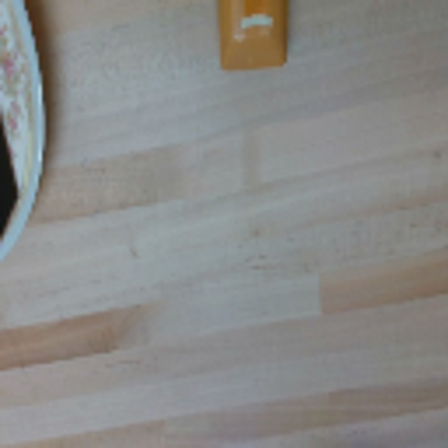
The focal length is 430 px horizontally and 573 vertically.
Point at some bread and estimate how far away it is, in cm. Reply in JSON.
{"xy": [253, 33], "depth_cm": 29.4}
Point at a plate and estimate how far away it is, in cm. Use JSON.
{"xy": [15, 141], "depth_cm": 33.2}
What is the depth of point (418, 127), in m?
0.341
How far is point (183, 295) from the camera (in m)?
0.395
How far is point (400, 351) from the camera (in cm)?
41.8
